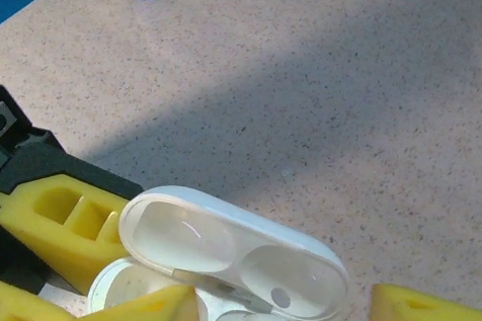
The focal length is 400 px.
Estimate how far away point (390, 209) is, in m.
0.320
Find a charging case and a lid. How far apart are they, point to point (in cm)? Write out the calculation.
Charging case: pixel (246, 262), depth ≈ 9.7 cm
Lid: pixel (176, 229), depth ≈ 9.6 cm
Difference across the image ≈ 1.9 cm
Depth difference = 9.7 - 9.6 = 0.1 cm
Distance = √(difference across the image² + depth difference²) = √(1.9² + 0.1²) = 1.9 cm
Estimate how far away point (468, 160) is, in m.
0.332
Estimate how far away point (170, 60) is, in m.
0.444
